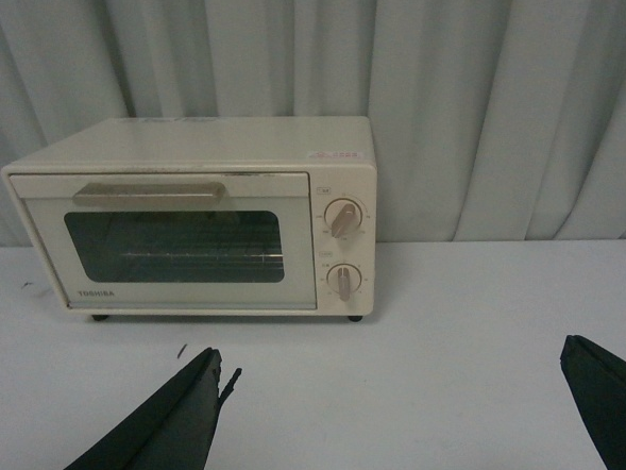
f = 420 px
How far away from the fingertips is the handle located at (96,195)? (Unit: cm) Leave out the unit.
34.7
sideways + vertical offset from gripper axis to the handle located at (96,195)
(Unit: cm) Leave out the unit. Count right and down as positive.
(-21.9, 6.6)
